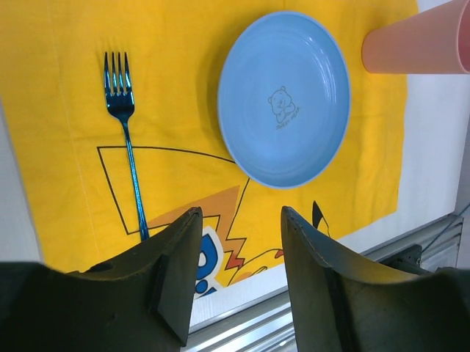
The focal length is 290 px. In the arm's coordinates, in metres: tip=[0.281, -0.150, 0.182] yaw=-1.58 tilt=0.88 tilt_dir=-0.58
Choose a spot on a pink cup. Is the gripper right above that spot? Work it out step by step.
Pink cup: at (429, 42)
Spot straight below the gripper: (153, 173)
Offset right in the image ~ 0.306 m
Offset up in the image ~ 0.142 m
Image right, in the arm's axes = (cos(yaw), sin(yaw)) = (cos(-1.58), sin(-1.58)) = (-0.009, -1.000)
Image up, in the arm's axes = (-sin(yaw), cos(yaw)) = (1.000, -0.009)
Move = offset right * image right + offset up * image up = 0.306 * (-0.009, -1.000) + 0.142 * (1.000, -0.009) = (0.139, -0.307) m
Goal = tip + move = (0.281, -0.150) + (0.139, -0.307) = (0.420, -0.457) m
Distance to move = sqrt(0.139**2 + (-0.307)**2) = 0.337 m
Lined up (within 0.02 m)? 0.337 >= 0.02, so no
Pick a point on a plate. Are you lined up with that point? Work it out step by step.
Plate: at (284, 97)
Spot straight below the gripper: (153, 173)
Offset right in the image ~ 0.163 m
Offset up in the image ~ 0.081 m
Image right, in the arm's axes = (cos(yaw), sin(yaw)) = (cos(-1.58), sin(-1.58)) = (-0.009, -1.000)
Image up, in the arm's axes = (-sin(yaw), cos(yaw)) = (1.000, -0.009)
Move = offset right * image right + offset up * image up = 0.163 * (-0.009, -1.000) + 0.081 * (1.000, -0.009) = (0.080, -0.164) m
Goal = tip + move = (0.281, -0.150) + (0.080, -0.164) = (0.361, -0.314) m
Distance to move = sqrt(0.080**2 + (-0.164)**2) = 0.182 m
Lined up (within 0.02 m)? 0.182 >= 0.02, so no
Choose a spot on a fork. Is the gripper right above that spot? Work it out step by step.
Fork: at (120, 98)
Spot straight below the gripper: (153, 173)
Offset right in the image ~ -0.028 m
Offset up in the image ~ 0.071 m
Image right, in the arm's axes = (cos(yaw), sin(yaw)) = (cos(-1.58), sin(-1.58)) = (-0.009, -1.000)
Image up, in the arm's axes = (-sin(yaw), cos(yaw)) = (1.000, -0.009)
Move = offset right * image right + offset up * image up = -0.028 * (-0.009, -1.000) + 0.071 * (1.000, -0.009) = (0.071, 0.027) m
Goal = tip + move = (0.281, -0.150) + (0.071, 0.027) = (0.352, -0.123) m
Distance to move = sqrt(0.071**2 + 0.027**2) = 0.076 m
Lined up (within 0.02 m)? 0.076 >= 0.02, so no
